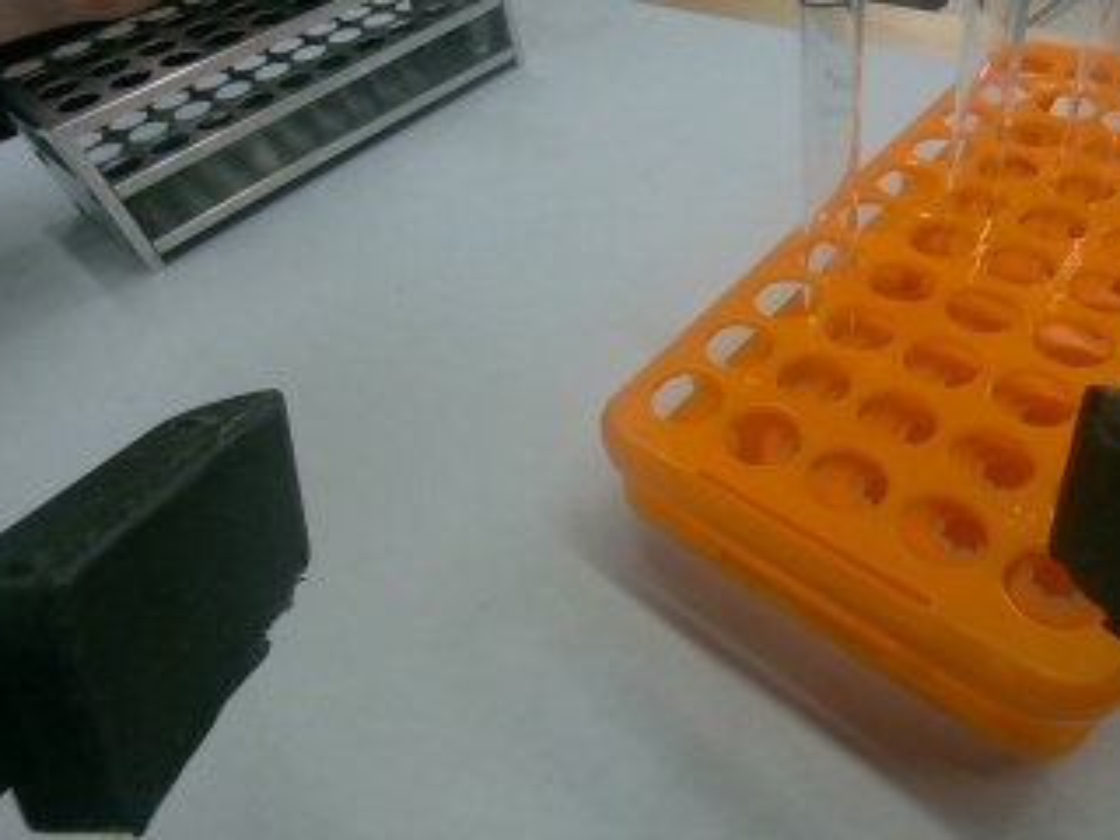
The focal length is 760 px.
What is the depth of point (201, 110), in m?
0.359
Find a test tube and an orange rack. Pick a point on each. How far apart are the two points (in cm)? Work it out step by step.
Test tube: pixel (820, 148), depth ≈ 20.1 cm
Orange rack: pixel (838, 435), depth ≈ 17.5 cm
Difference across the image ≈ 7.5 cm
Depth difference = 20.1 - 17.5 = 2.6 cm
Total distance = √(difference across the image² + depth difference²) = √(7.5² + 2.6²) = 7.9 cm
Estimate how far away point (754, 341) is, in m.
0.204
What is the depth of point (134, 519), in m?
0.062
